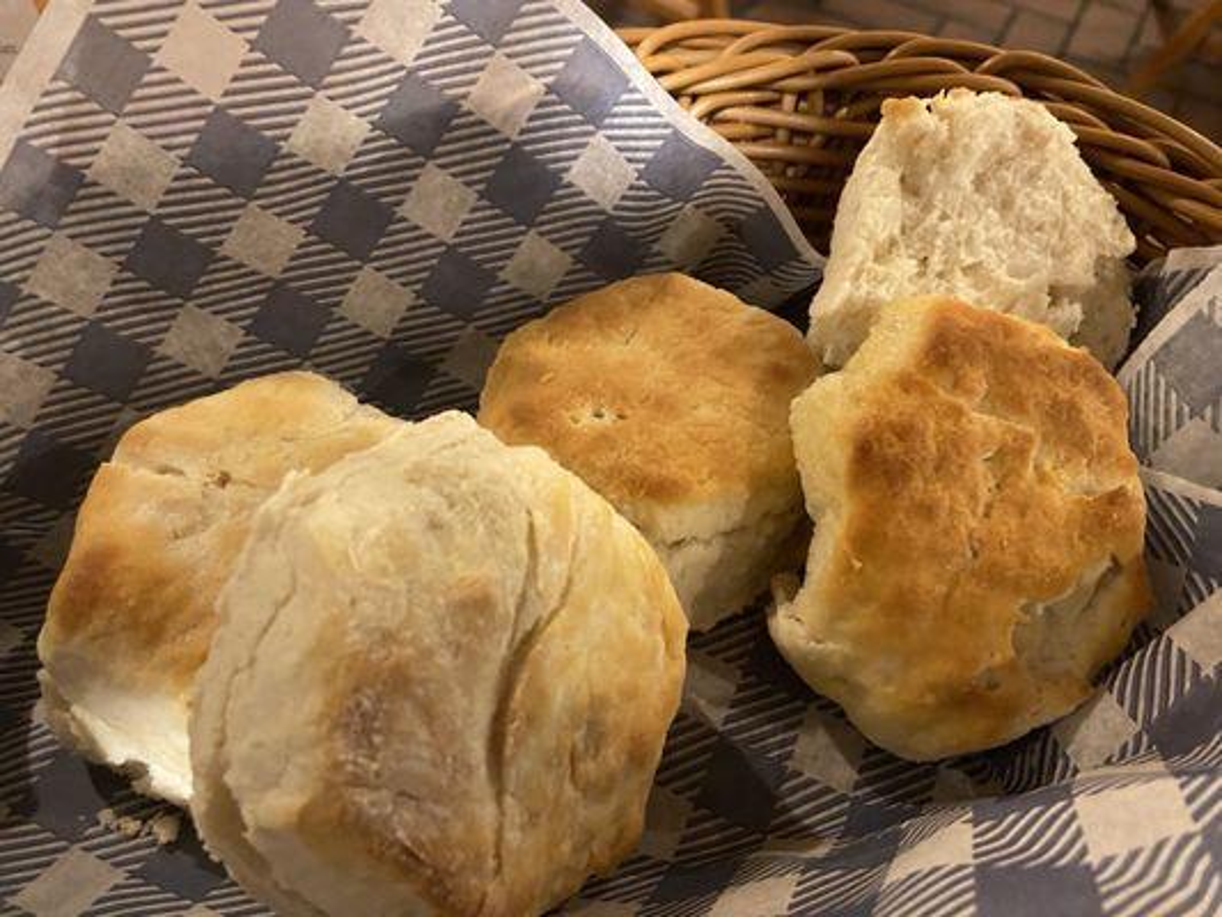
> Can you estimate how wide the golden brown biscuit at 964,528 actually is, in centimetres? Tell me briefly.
I'd put it at 7.1 cm.
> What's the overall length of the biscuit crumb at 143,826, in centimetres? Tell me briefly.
Looks like 1.3 cm.
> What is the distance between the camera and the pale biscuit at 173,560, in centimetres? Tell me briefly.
31.1 cm.
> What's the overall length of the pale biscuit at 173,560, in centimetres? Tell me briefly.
About 6.8 cm, I think.
